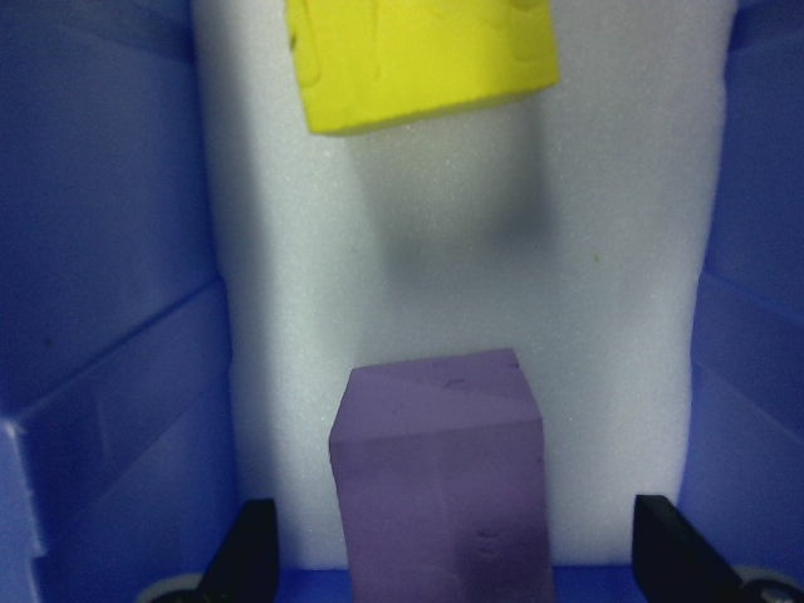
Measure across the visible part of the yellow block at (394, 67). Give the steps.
Real size ≈ 5.9 cm
Endpoints: (294, 67), (558, 67)
Size in the image = 558 - 294 = 264 px
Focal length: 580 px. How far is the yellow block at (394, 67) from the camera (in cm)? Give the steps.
Distance = focal length · real size / size in the image = 580 · 5.9 / 264 = 13.0 cm
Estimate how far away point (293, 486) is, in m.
0.22
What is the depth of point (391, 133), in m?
0.19
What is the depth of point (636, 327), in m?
0.21
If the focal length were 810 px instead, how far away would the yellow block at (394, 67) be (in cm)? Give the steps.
Distance = focal length · real size / size in the image = 810 · 5.9 / 264 = 18.1 cm
